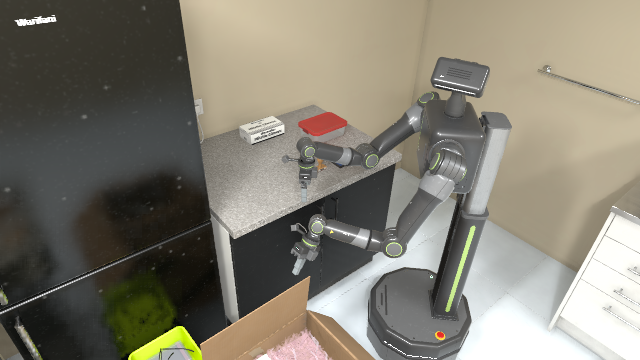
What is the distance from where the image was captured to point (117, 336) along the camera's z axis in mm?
1675

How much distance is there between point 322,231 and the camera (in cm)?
157.5

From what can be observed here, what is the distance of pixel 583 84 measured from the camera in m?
2.29

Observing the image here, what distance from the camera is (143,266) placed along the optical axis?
159.6 cm

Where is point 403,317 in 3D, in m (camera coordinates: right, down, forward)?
(0.415, 0.684, 2.129)

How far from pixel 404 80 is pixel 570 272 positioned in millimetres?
1716

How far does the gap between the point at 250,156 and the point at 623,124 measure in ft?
6.48

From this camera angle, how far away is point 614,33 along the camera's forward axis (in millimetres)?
2164

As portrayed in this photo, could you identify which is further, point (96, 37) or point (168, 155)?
point (168, 155)

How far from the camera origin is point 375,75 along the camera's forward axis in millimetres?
2944

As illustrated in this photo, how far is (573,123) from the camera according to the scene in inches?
97.22

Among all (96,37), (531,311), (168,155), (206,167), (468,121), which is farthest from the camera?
(531,311)

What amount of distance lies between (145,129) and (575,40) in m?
2.24

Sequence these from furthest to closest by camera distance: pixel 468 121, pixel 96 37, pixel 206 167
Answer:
pixel 206 167 → pixel 468 121 → pixel 96 37

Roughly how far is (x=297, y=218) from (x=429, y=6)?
1886mm

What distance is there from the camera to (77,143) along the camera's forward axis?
123.5cm

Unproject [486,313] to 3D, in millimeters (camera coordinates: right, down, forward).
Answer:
(967, 775, 2485)

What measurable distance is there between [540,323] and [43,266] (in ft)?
8.05

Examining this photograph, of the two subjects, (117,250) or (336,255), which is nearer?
(117,250)

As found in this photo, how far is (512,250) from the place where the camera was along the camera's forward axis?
2923 mm

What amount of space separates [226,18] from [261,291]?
1.32 m

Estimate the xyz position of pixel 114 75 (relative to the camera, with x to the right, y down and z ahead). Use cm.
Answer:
(-58.2, -29.6, 121.3)

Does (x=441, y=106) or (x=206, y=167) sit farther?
(x=206, y=167)
